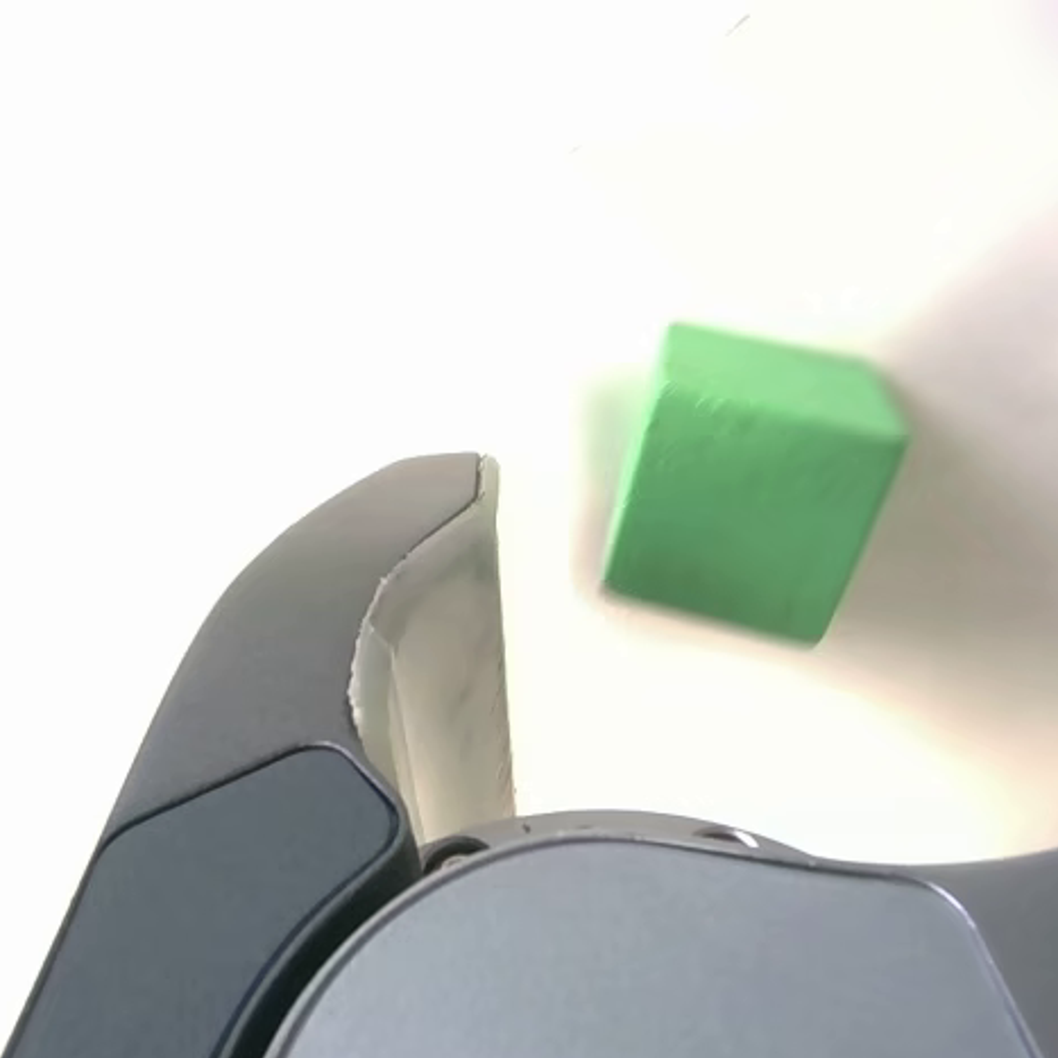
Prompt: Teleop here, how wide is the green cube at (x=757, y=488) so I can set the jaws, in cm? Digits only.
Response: 3.9

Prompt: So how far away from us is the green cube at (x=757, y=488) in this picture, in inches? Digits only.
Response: 5.6

